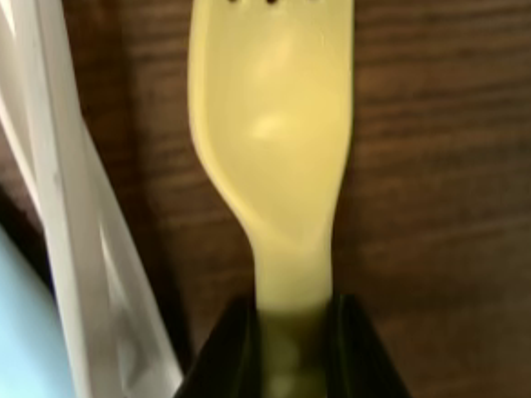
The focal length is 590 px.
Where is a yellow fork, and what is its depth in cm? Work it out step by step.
Location: (270, 57)
Opposite edges: (192, 120), (350, 122)
Size in the image = √((350 − 192)² + (122 − 120)²) = 158 px
Actual size ≈ 2.4 cm
Distance from the camera = focal length × actual size / size in the image = 590 × 2.4 / 158 = 9.0 cm
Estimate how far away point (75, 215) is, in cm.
8.4
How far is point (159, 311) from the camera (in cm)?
9.6
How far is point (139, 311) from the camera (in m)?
0.094
